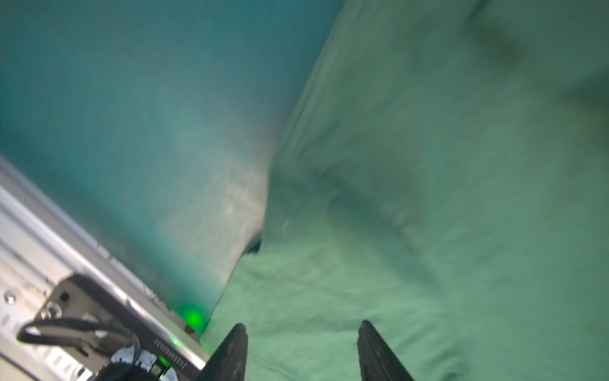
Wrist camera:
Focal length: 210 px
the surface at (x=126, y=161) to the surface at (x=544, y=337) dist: 30 centimeters
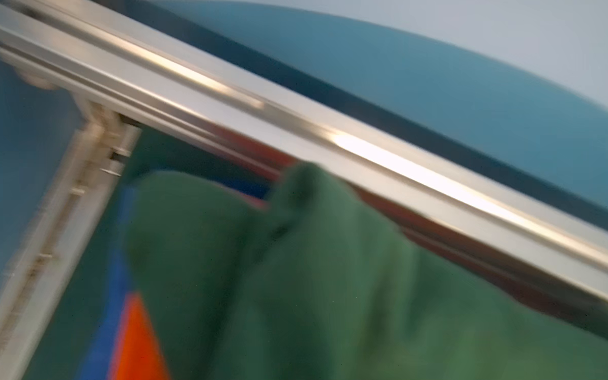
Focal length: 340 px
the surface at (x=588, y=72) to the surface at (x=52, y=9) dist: 21 centimeters
